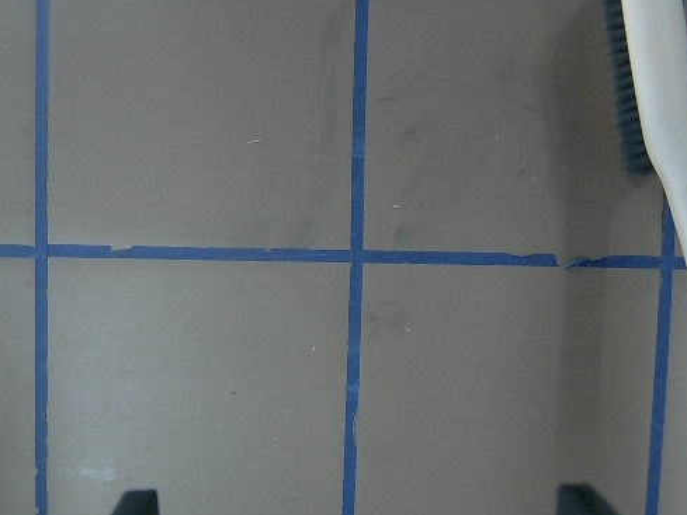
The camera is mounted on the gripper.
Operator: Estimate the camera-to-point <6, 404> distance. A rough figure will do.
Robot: Looks like 496 mm.
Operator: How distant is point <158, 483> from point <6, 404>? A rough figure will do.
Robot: Just about 135 mm.
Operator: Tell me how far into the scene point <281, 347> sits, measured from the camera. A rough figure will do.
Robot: 504 mm from the camera.
